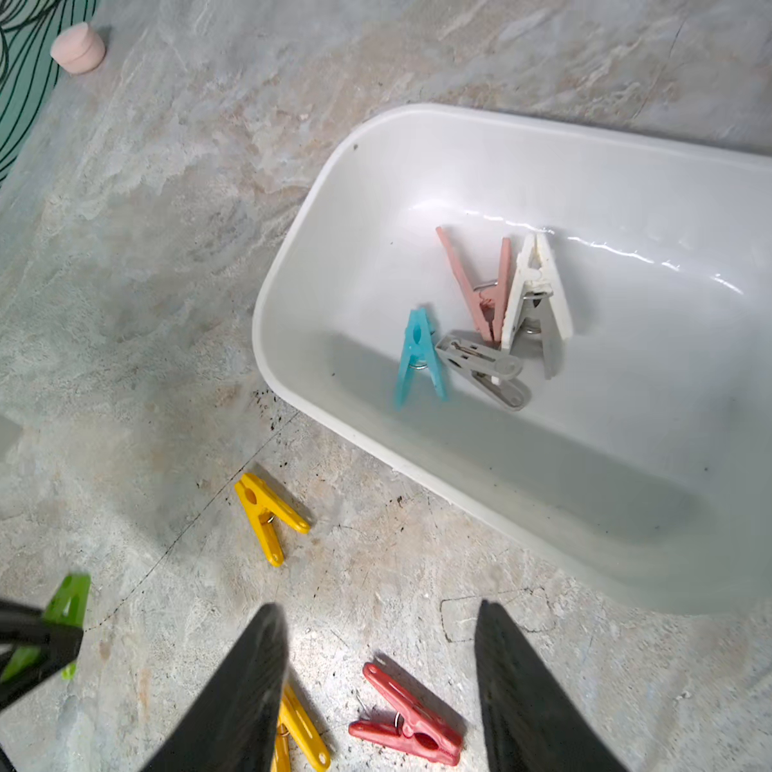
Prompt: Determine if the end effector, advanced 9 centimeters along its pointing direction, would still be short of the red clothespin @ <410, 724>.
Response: no

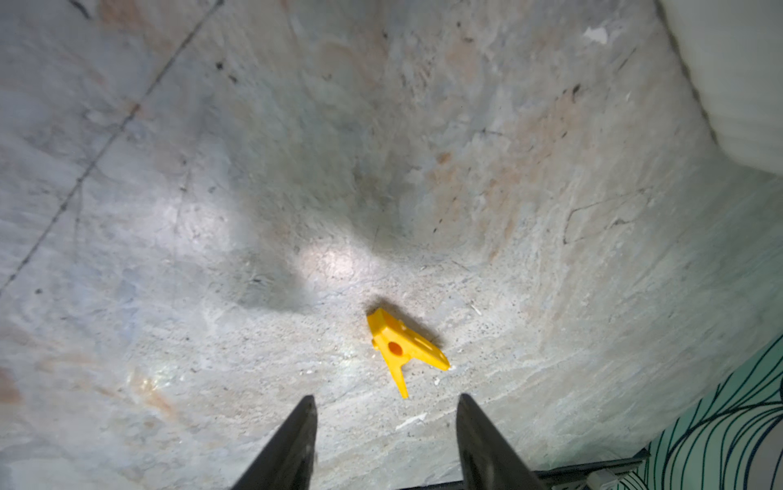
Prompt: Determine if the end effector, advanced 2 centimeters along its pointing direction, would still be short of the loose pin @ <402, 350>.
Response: yes

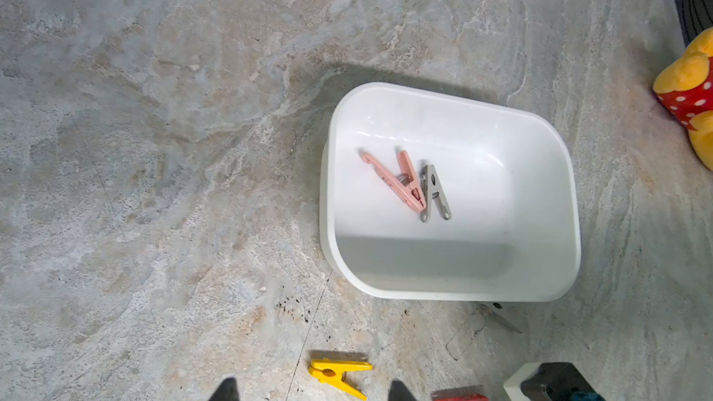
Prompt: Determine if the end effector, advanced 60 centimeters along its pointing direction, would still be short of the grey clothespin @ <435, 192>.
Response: no

